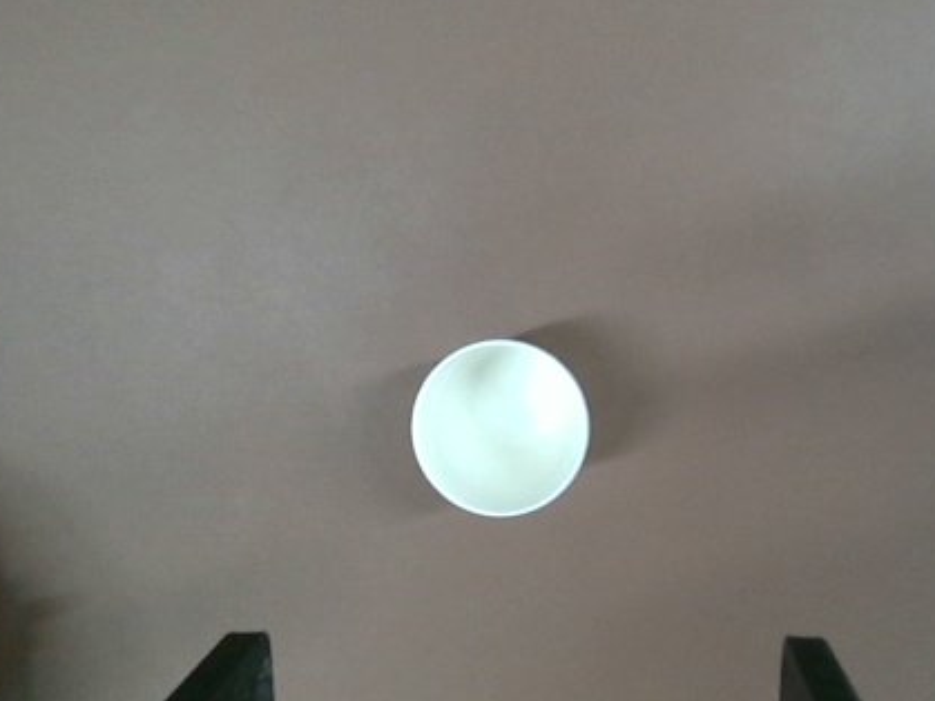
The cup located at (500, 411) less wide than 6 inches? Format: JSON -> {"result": true}
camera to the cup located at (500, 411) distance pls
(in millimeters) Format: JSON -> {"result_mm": 453}
